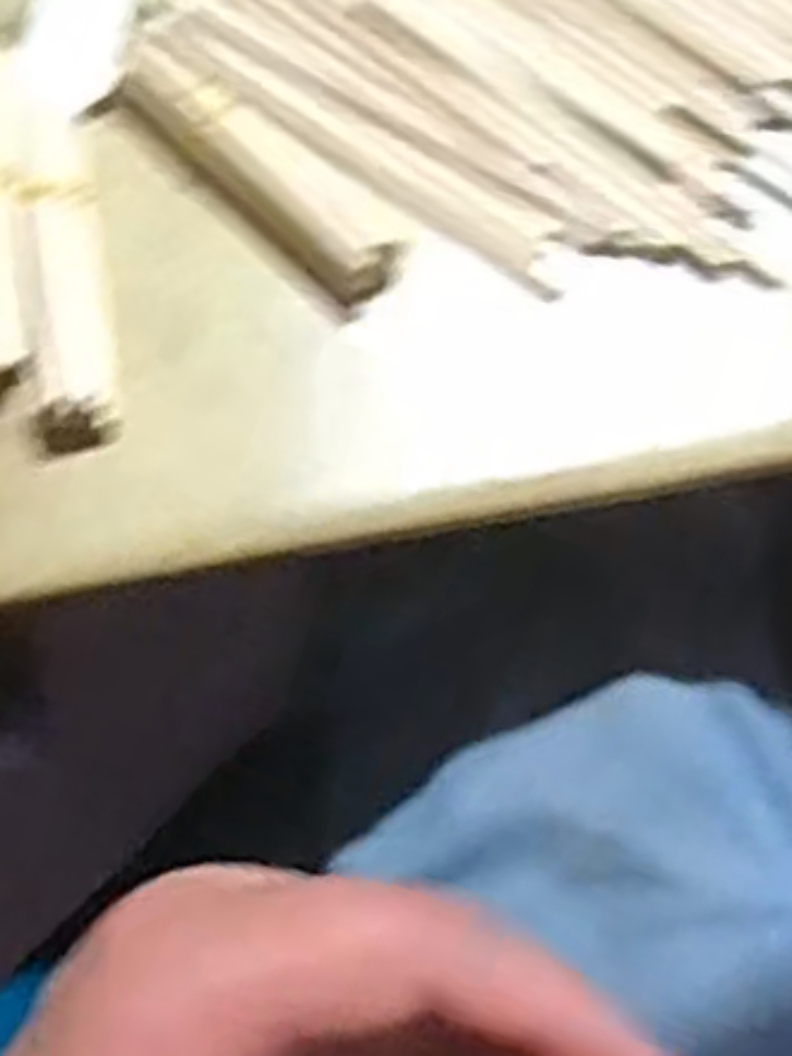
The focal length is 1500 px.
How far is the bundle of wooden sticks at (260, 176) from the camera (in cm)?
43.1
